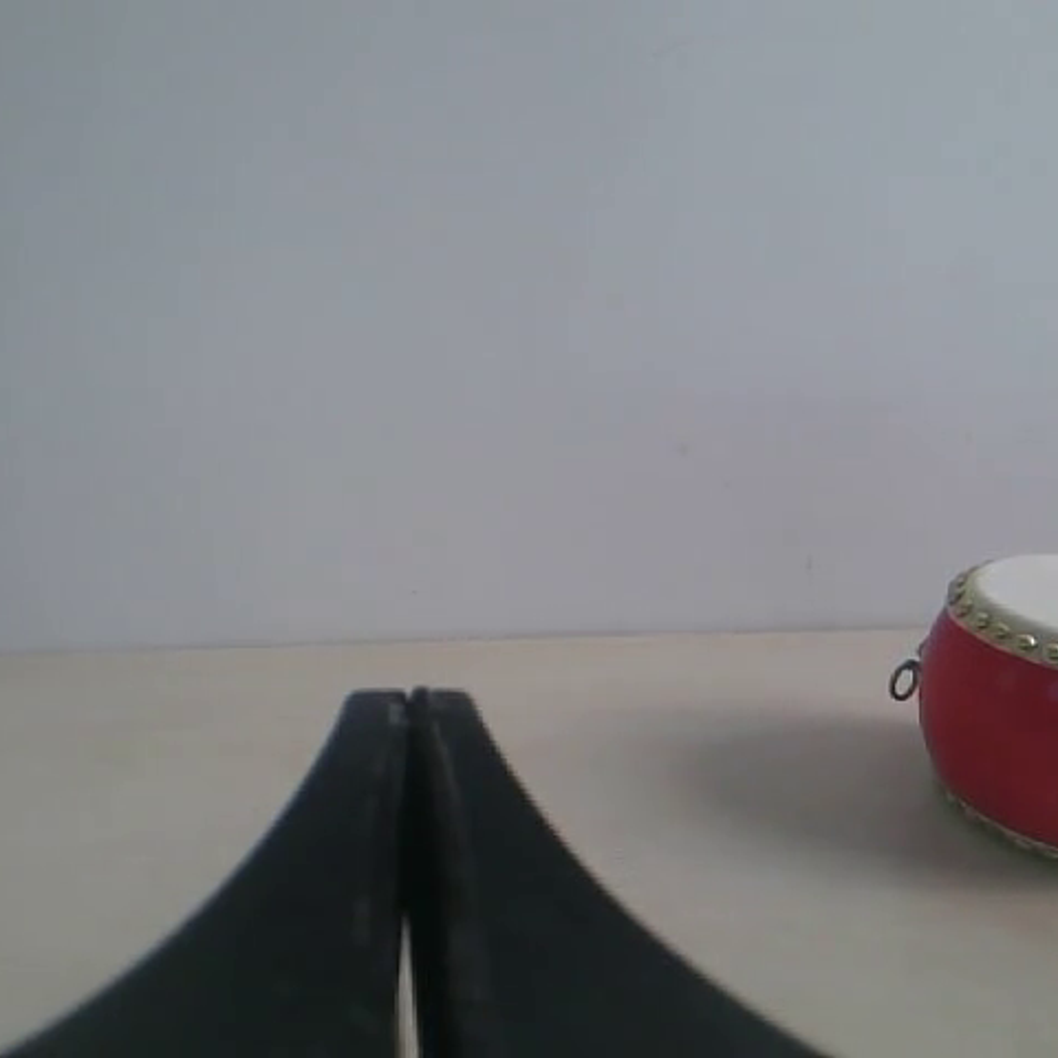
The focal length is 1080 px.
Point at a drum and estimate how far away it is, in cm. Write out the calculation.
Pixel: (1030, 702)
Edges: (1002, 558), (1002, 834)
Span in pixels = 834 - 558 = 276 px
Real span ≈ 12.2 cm
Distance from the camera = focal length · real span / span in pixels = 1080 · 12.2 / 276 = 47.7 cm
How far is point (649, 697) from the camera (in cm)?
62.7
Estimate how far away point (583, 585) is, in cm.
68.4
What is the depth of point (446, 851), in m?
0.084
